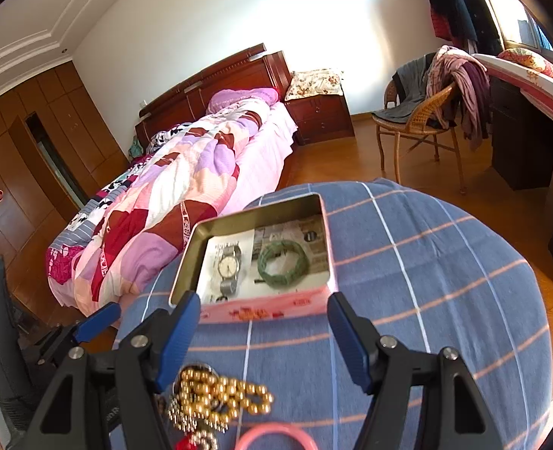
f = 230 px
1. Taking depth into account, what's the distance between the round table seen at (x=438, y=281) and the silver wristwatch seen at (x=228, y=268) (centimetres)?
25.7
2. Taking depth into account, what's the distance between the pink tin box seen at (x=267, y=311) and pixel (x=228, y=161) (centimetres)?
80.7
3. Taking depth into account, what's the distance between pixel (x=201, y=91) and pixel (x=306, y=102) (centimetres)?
110.1
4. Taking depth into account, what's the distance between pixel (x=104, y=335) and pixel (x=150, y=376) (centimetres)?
159.7
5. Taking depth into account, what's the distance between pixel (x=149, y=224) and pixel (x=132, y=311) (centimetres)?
52.9
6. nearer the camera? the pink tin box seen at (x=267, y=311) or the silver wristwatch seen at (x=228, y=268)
pink tin box
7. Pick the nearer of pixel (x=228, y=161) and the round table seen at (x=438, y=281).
round table seen at (x=438, y=281)
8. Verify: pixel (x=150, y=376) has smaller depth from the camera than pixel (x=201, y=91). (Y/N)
Y.
